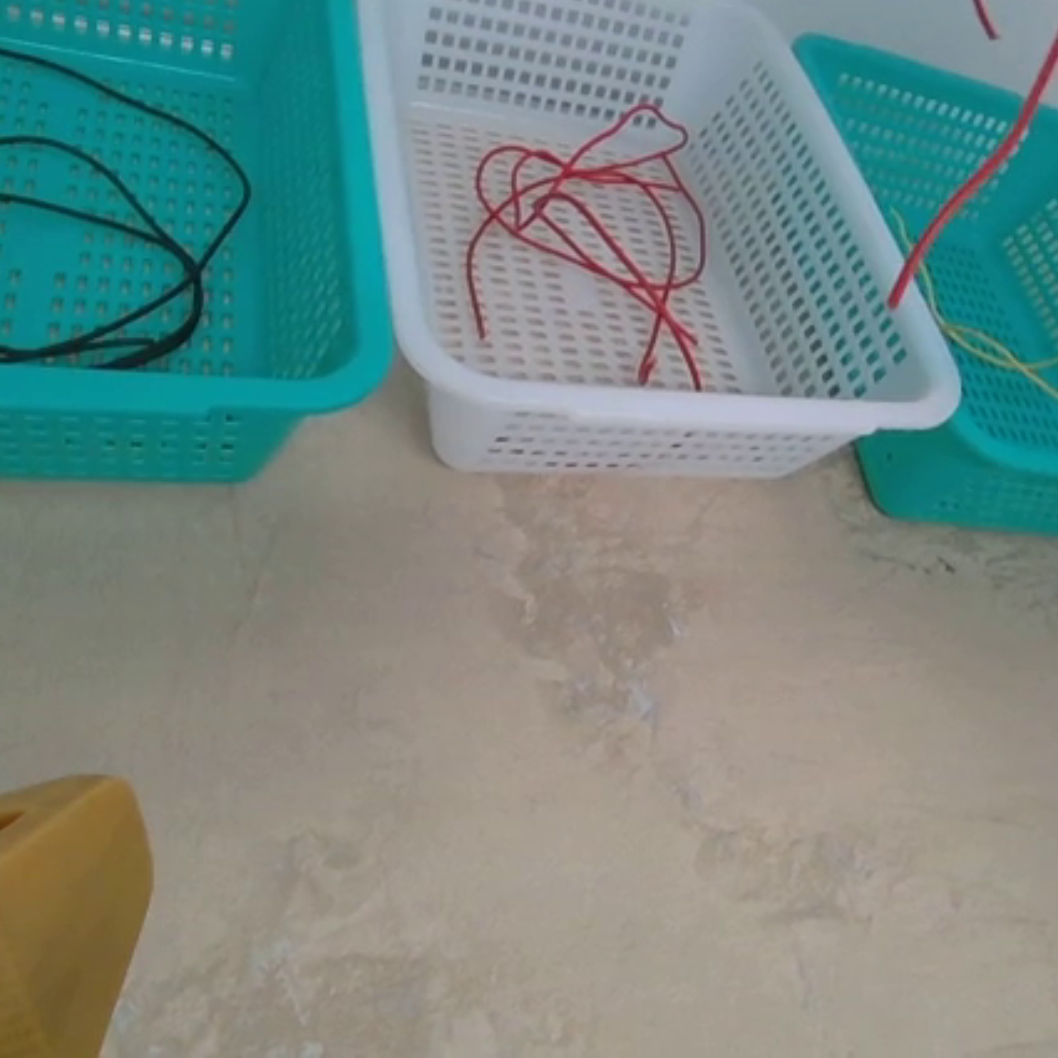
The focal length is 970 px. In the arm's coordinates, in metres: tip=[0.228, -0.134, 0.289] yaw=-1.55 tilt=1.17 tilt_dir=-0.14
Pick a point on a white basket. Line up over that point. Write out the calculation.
White basket: at (624, 445)
Spot straight below the gripper: below the image
Offset right in the image ≈ 0.097 m
Offset up in the image ≈ 0.247 m
Image right, in the arm's axes = (cos(yaw), sin(yaw)) = (cos(-1.55), sin(-1.55)) = (0.021, -1.000)
Image up, in the arm's axes = (-sin(yaw), cos(yaw)) = (1.000, 0.021)
Move = offset right × image right + offset up × image up = 0.097 × (0.021, -1.000) + 0.247 × (1.000, 0.021) = (0.249, -0.092) m
Target = tip + move = (0.228, -0.134) + (0.249, -0.092) = (0.477, -0.226) m
Distance to move = √(0.249² + (-0.092)²) = 0.265 m
Lined up before moving (within 0.02 m)? 0.265 ≥ 0.02, so no
